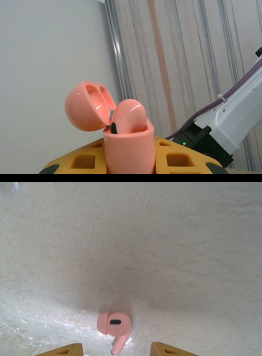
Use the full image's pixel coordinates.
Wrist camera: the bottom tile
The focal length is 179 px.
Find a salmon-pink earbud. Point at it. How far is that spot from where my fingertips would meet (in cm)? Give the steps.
Where the fingertips would meet: pixel (117, 350), depth ≈ 9.4 cm
Salmon-pink earbud: pixel (115, 326), depth ≈ 11.0 cm
Forward = object depth - fingertip depth = 11.0 - 9.4 = 1.6 cm
Right of the fingertips ≈ -0.1 cm
Down from the fingertips ≈ -0.9 cm
Straight-line distance = √(forward² + right² + down²) = √(1.6² + (-0.1)² + (-0.9)²) = 1.8 cm
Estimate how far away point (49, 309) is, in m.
0.120
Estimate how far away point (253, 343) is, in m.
0.120
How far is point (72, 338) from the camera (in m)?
0.126
